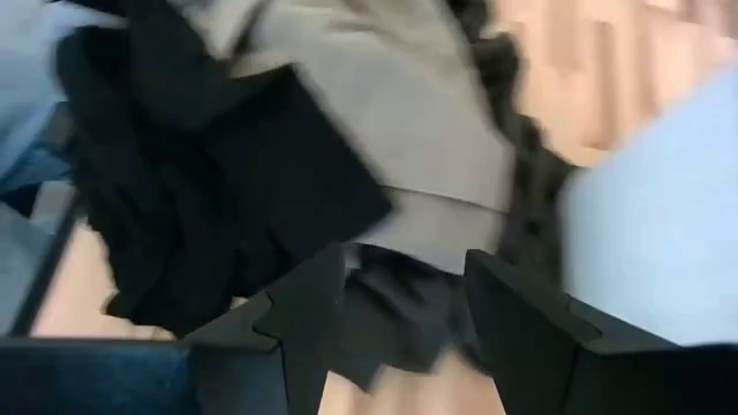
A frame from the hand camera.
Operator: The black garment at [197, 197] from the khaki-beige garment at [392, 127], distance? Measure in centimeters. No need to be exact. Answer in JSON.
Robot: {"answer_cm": 17}
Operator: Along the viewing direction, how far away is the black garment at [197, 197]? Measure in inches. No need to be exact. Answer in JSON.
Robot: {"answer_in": 11}
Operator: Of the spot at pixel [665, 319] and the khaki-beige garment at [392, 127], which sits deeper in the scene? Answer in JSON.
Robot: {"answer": "spot at pixel [665, 319]"}
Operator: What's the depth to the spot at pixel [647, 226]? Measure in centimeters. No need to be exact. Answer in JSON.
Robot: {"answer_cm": 26}
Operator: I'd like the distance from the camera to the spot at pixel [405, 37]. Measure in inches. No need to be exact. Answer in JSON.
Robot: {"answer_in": 8}
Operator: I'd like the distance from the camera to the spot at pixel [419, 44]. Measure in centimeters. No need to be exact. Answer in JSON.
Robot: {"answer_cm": 20}
